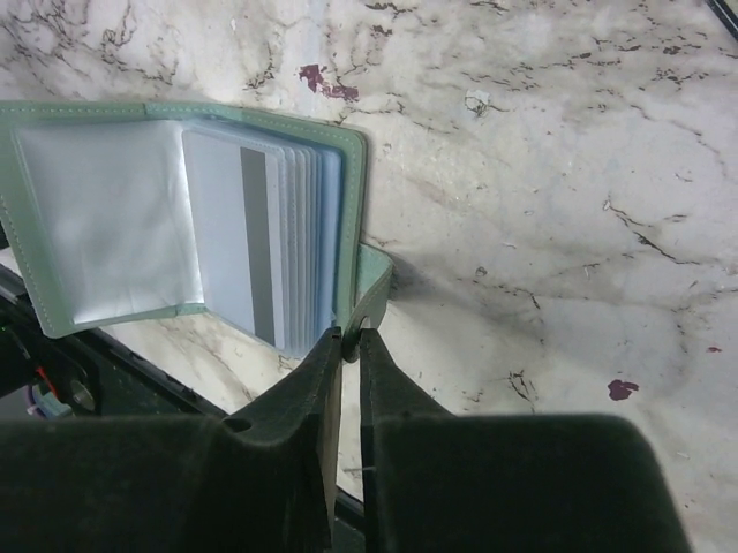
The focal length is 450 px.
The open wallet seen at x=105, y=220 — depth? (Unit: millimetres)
187 millimetres
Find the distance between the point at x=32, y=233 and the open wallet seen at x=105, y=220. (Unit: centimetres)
2.7 centimetres
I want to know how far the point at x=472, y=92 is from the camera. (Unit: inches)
5.4 inches
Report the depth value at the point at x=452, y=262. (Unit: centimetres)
16.3 centimetres
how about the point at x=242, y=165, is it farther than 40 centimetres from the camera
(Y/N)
N
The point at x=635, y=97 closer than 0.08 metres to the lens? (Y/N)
N
